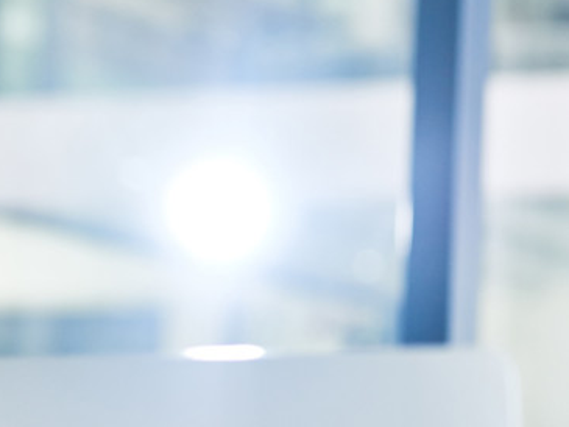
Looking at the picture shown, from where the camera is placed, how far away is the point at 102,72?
3232mm

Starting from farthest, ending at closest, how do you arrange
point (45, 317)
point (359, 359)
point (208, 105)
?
point (208, 105) > point (45, 317) > point (359, 359)

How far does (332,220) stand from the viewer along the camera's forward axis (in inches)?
139

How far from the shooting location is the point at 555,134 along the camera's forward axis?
3185 millimetres

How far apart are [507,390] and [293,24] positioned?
200 cm

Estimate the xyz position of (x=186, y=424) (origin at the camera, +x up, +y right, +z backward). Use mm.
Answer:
(-178, -84, -1290)

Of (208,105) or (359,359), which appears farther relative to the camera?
(208,105)

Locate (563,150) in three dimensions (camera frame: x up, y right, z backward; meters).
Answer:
(0.13, 0.56, -3.20)

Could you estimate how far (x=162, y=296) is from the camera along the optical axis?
10.7 feet

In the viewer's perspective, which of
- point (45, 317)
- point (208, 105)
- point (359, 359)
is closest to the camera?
point (359, 359)

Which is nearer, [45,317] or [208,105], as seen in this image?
[45,317]

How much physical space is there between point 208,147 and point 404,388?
87.8 inches

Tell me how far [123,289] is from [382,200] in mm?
647

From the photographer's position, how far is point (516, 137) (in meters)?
3.19

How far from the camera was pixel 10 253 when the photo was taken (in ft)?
9.19

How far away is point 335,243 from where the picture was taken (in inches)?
138

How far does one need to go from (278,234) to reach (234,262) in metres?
0.20

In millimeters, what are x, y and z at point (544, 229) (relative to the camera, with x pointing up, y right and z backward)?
(-34, 525, -3214)

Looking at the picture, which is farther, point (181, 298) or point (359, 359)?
point (181, 298)

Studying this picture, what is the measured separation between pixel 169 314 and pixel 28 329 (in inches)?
20.3

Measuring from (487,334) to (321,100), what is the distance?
76 centimetres

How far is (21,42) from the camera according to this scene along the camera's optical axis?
278 cm

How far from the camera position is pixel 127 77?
331 cm
